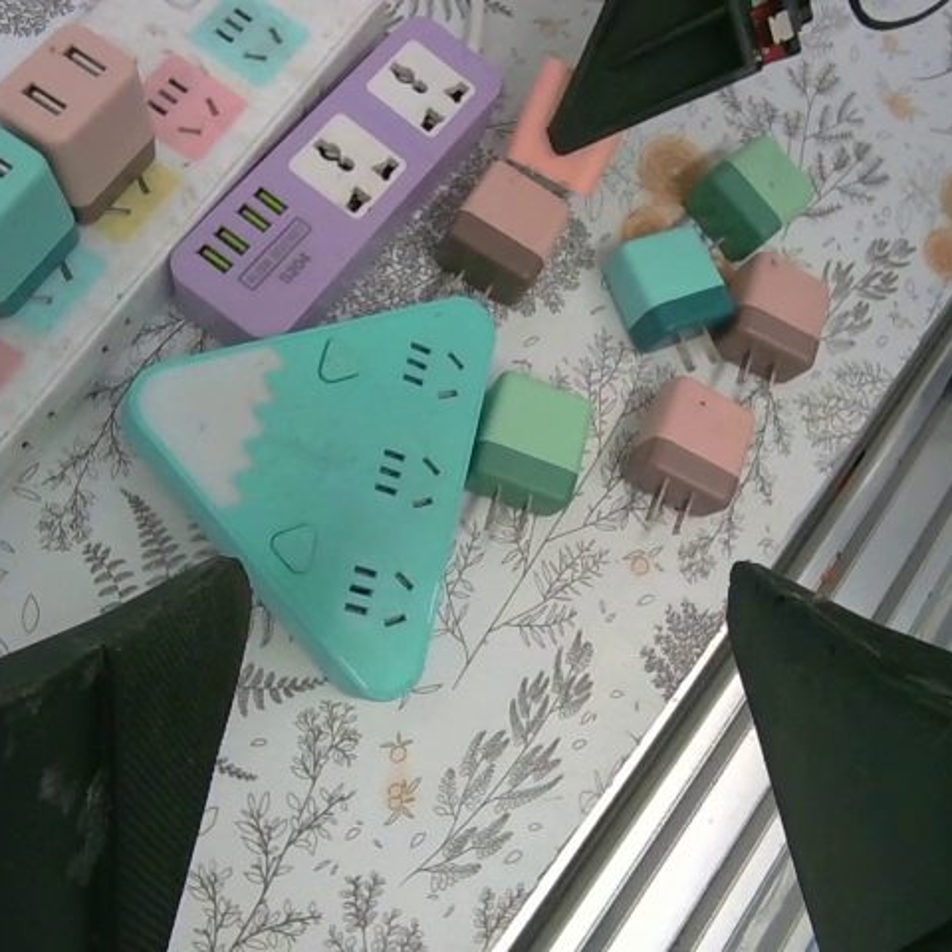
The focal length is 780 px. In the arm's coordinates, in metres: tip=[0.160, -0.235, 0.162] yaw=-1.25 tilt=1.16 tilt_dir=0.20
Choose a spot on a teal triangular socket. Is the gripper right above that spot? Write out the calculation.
Teal triangular socket: at (338, 486)
Where the gripper would land: (396, 626)
Gap right in the picture ≈ -0.022 m
Gap up in the picture ≈ 0.045 m
Picture right, in the arm's axes = (cos(yaw), sin(yaw)) = (cos(-1.25), sin(-1.25)) = (0.315, -0.949)
Picture up, in the arm's axes = (-sin(yaw), cos(yaw)) = (0.949, 0.315)
Move = gap right × picture right + gap up × picture up = -0.022 × (0.315, -0.949) + 0.045 × (0.949, 0.315) = (0.036, 0.035) m
New position = tip + move = (0.160, -0.235) + (0.036, 0.035) = (0.196, -0.200) m
Length of the move = √(0.036² + 0.035²) = 0.050 m
Lined up (within 0.02 m)? 0.050 ≥ 0.02, so no
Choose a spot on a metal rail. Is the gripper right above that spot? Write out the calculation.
Metal rail: at (883, 576)
Where the gripper would land: (396, 626)
Gap right in the picture ≈ 0.231 m
Gap up in the picture ≈ 0.031 m
Picture right, in the arm's axes = (cos(yaw), sin(yaw)) = (cos(-1.25), sin(-1.25)) = (0.315, -0.949)
Picture up, in the arm's axes = (-sin(yaw), cos(yaw)) = (0.949, 0.315)
Move = gap right × picture right + gap up × picture up = 0.231 × (0.315, -0.949) + 0.031 × (0.949, 0.315) = (0.102, -0.209) m
New position = tip + move = (0.160, -0.235) + (0.102, -0.209) = (0.262, -0.444) m
Length of the move = √(0.102² + (-0.209)²) = 0.233 m
Lined up (within 0.02 m)? 0.233 ≥ 0.02, so no
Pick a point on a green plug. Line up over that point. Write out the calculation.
Green plug: at (530, 443)
Where the gripper would land: (396, 626)
Gap right in the picture ≈ 0.050 m
Gap up in the picture ≈ 0.070 m
Picture right, in the arm's axes = (cos(yaw), sin(yaw)) = (cos(-1.25), sin(-1.25)) = (0.315, -0.949)
Picture up, in the arm's axes = (-sin(yaw), cos(yaw)) = (0.949, 0.315)
Move = gap right × picture right + gap up × picture up = 0.050 × (0.315, -0.949) + 0.070 × (0.949, 0.315) = (0.082, -0.025) m
New position = tip + move = (0.160, -0.235) + (0.082, -0.025) = (0.242, -0.260) m
Length of the move = √(0.082² + (-0.025)²) = 0.086 m
Lined up to begin with (within 0.02 m)? 0.086 ≥ 0.02, so no
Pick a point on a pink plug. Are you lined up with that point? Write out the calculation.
Pink plug: at (80, 110)
Where the gripper would land: (396, 626)
Gap right in the picture ≈ -0.106 m
Gap up in the picture ≈ 0.144 m
Picture right, in the arm's axes = (cos(yaw), sin(yaw)) = (cos(-1.25), sin(-1.25)) = (0.315, -0.949)
Picture up, in the arm's axes = (-sin(yaw), cos(yaw)) = (0.949, 0.315)
Move = gap right × picture right + gap up × picture up = -0.106 × (0.315, -0.949) + 0.144 × (0.949, 0.315) = (0.103, 0.146) m
New position = tip + move = (0.160, -0.235) + (0.103, 0.146) = (0.263, -0.089) m
Length of the move = √(0.103² + 0.146²) = 0.179 m
Lined up (within 0.02 m)? 0.179 ≥ 0.02, so no
